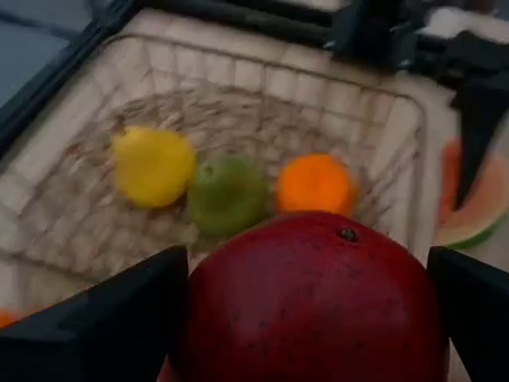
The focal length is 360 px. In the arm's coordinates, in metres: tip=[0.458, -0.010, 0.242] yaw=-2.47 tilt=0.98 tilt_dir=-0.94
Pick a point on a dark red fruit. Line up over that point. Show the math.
Dark red fruit: pixel (311, 301)
Going straight down, the gripper lands at: (314, 266)
Gap right in the picture ≈ -0.005 m
Gap up in the picture ≈ -0.020 m
Picture right, in the arm's axes = (cos(yaw), sin(yaw)) = (cos(-2.47), sin(-2.47)) = (-0.783, -0.622)
Picture up, in the arm's axes = (-sin(yaw), cos(yaw)) = (0.622, -0.783)
Move = gap right * picture right + gap up * picture up = -0.005 * (-0.783, -0.622) + (-0.020) * (0.622, -0.783) = (-0.009, 0.019) m
Goal = tip + move = (0.458, -0.010) + (-0.009, 0.019) = (0.449, 0.009) m
Length of the move = sqrt((-0.009)^2 + 0.019^2) = 0.021 m
Lined up before the move (within 0.02 m)? 0.021 >= 0.02, so no
